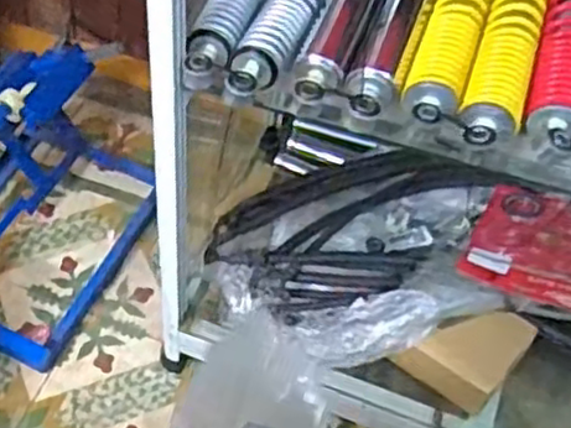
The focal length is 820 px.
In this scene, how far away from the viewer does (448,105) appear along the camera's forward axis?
67.4cm

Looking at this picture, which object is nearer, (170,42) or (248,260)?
(170,42)

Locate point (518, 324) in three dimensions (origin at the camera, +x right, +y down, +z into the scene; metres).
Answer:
(0.248, 0.121, 0.965)

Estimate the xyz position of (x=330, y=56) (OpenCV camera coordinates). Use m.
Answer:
(0.035, -0.130, 0.694)

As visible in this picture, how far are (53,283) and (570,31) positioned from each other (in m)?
0.715

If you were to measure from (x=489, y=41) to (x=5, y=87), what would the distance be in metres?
0.646

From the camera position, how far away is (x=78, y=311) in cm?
108.4

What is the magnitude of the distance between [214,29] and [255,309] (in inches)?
14.68

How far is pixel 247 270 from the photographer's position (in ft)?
3.158

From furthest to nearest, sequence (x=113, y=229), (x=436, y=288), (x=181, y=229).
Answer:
(x=113, y=229)
(x=436, y=288)
(x=181, y=229)

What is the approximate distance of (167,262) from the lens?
0.864 metres

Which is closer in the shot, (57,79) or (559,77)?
(559,77)

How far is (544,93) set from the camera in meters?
0.688

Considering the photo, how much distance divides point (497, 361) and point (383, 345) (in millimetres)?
118

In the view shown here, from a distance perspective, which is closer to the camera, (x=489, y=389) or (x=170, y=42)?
(x=170, y=42)

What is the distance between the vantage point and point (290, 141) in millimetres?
1140

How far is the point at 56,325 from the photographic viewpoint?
106.7 cm

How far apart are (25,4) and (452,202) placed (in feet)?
2.425

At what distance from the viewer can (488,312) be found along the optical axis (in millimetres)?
948

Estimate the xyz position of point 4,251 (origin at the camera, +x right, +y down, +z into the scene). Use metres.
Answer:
(-0.398, 0.055, 1.124)

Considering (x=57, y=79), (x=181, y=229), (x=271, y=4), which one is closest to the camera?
(x=271, y=4)

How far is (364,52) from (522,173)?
0.155 meters

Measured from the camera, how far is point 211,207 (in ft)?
3.339
